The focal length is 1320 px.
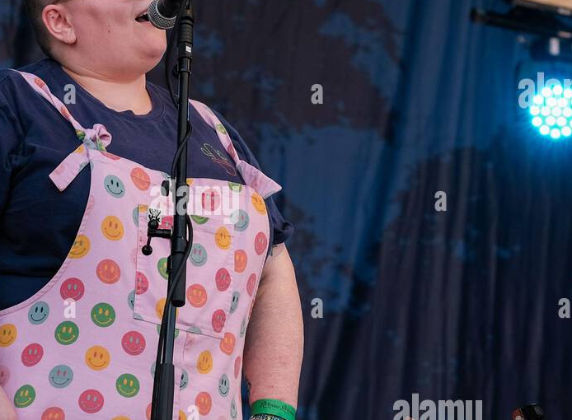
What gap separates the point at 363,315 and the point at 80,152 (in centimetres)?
291

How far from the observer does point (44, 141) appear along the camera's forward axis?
214 centimetres

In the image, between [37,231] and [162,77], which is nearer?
[37,231]

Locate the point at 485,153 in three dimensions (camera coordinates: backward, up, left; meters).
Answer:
(-5.17, 0.22, -0.77)

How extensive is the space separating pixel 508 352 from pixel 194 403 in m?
3.17

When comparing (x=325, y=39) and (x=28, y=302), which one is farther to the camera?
(x=325, y=39)

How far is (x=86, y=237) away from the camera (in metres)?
2.09

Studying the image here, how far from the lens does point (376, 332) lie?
4.94 m

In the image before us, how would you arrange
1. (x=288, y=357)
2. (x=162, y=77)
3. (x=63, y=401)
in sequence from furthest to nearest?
(x=162, y=77), (x=288, y=357), (x=63, y=401)

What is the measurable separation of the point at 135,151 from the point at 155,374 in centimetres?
44

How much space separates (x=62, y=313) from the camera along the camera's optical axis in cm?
204

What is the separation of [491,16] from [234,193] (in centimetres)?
305

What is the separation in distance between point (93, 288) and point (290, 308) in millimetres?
497

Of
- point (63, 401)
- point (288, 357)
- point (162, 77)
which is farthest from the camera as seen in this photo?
point (162, 77)

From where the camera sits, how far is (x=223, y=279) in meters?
2.18

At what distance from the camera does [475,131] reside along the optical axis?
516 cm

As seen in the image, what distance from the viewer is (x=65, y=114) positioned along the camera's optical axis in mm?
2191

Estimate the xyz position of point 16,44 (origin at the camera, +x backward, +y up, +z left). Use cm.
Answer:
(-467, 59, 96)

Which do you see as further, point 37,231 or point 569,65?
point 569,65

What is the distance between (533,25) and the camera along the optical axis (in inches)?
203

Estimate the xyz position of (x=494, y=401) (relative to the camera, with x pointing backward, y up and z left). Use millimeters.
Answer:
(-5035, -724, -784)

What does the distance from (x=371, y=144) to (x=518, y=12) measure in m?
0.76

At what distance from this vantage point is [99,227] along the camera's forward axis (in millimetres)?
2092
